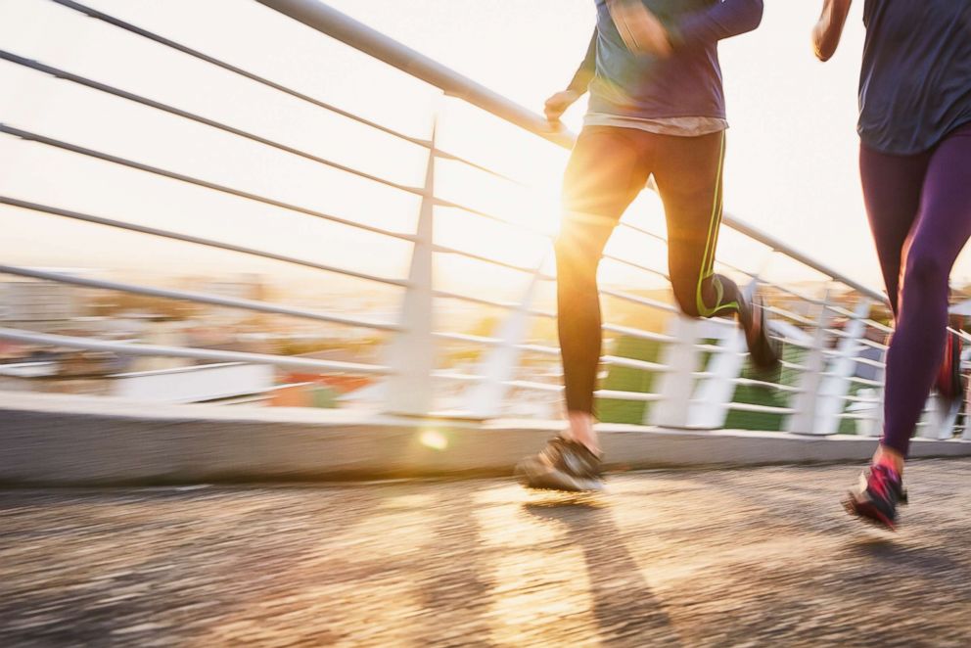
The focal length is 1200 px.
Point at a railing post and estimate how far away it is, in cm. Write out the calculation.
Position in the image: (415, 318)
Edges: (405, 414), (435, 124)
Size in the image = √((435 - 405)² + (414 - 124)²) = 292 px
True size ≈ 90.8 cm
Depth = focal length · true size / size in the image = 1200 · 90.8 / 292 = 373.2 cm
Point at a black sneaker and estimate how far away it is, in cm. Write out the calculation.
Position in the image: (562, 468)
Edges: (516, 468), (601, 468)
Size in the image = 601 - 516 = 85 px
True size ≈ 24.0 cm
Depth = focal length · true size / size in the image = 1200 · 24.0 / 85 = 338.8 cm
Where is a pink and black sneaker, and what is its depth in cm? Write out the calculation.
Position in the image: (877, 496)
Edges: (866, 521), (890, 467)
Size in the image = √((890 - 866)² + (521 - 467)²) = 59 px
True size ≈ 15.1 cm
Depth = focal length · true size / size in the image = 1200 · 15.1 / 59 = 307.1 cm
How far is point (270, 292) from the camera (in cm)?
341.7
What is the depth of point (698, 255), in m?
3.65
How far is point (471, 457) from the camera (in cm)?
377.7
